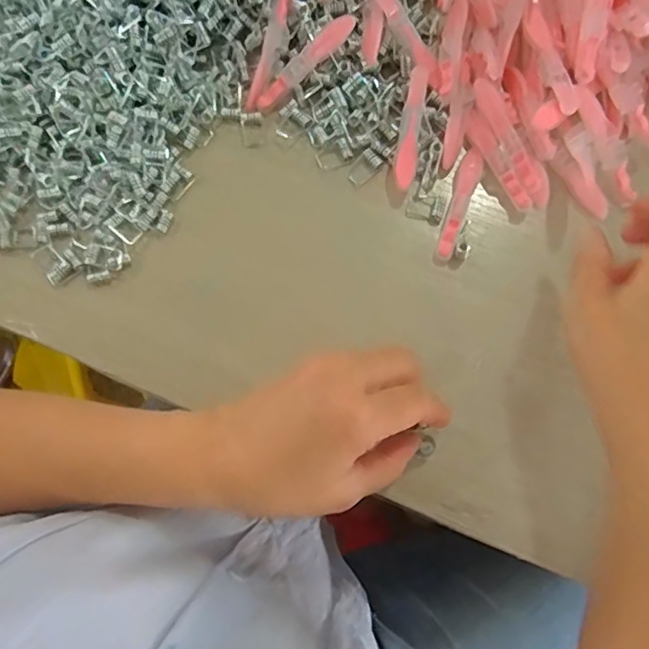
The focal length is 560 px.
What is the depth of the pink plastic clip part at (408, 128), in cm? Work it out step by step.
Opposite edges: (418, 65), (401, 191)
Actual size ~ 8.0 cm
Size in the image = sqrt((418 - 401)**2 + (191 - 65)**2) = 127 px
Depth = focal length * actual size / size in the image = 560 * 8.0 / 127 = 35.3 cm
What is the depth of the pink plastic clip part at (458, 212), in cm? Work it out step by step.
Opposite edges: (477, 151), (436, 261)
Actual size ~ 7.4 cm
Size in the image = sqrt((477 - 436)**2 + (261 - 151)**2) = 117 px
Depth = focal length * actual size / size in the image = 560 * 7.4 / 117 = 35.4 cm
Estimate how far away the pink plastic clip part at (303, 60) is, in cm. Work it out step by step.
Opposite edges: (257, 110), (353, 15)
Actual size ~ 8.6 cm
Size in the image = sqrt((353 - 257)**2 + (110 - 15)**2) = 135 px
Depth = focal length * actual size / size in the image = 560 * 8.6 / 135 = 35.7 cm
